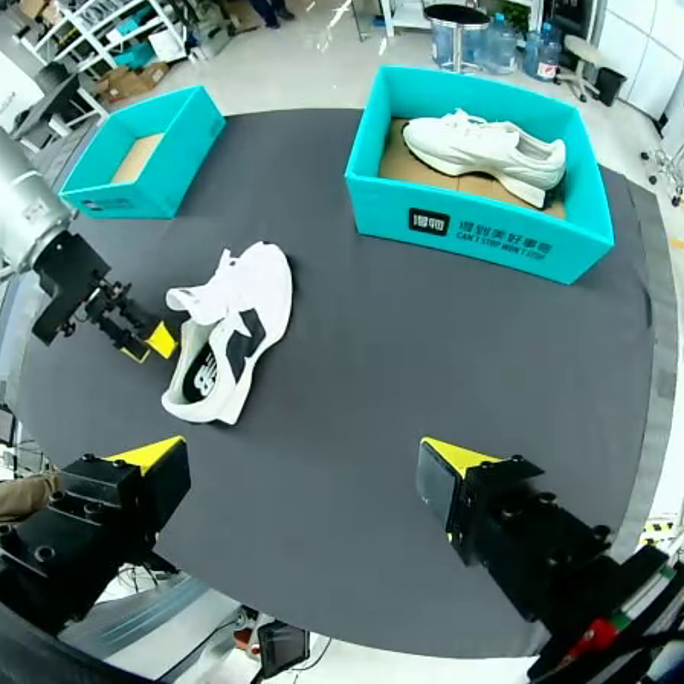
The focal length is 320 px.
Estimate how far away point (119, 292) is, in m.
0.314
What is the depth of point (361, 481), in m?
0.405
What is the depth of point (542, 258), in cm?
35.8
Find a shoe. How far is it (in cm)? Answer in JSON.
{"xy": [228, 333], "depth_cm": 42.4}
